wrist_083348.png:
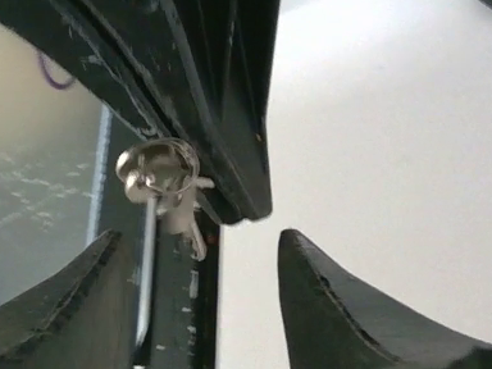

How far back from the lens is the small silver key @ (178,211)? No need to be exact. Close to 15 cm.
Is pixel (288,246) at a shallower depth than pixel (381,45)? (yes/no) Yes.
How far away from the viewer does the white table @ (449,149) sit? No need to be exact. Around 42 cm.
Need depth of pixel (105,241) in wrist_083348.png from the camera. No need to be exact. Roughly 13 cm from the viewpoint.
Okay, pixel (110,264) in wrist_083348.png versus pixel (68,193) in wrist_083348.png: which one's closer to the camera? Pixel (110,264) in wrist_083348.png is closer to the camera.
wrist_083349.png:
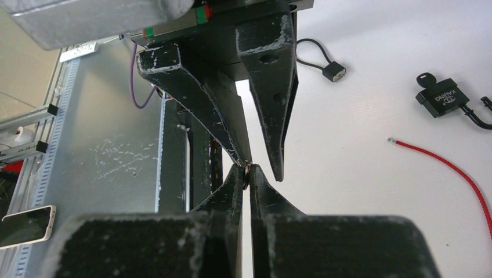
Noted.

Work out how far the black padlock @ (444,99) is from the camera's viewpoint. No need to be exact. Approximately 39 cm.
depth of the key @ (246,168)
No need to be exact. The depth is 14 cm.
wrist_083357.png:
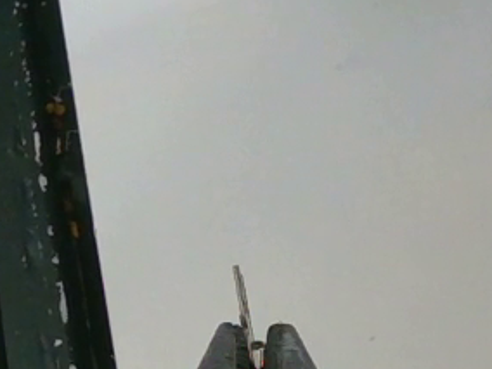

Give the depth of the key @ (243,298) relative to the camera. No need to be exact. Looks like 37 cm.
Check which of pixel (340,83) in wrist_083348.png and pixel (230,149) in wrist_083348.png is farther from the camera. Pixel (340,83) in wrist_083348.png lies farther out.
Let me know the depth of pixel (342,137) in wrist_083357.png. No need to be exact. Somewhere near 39 cm.
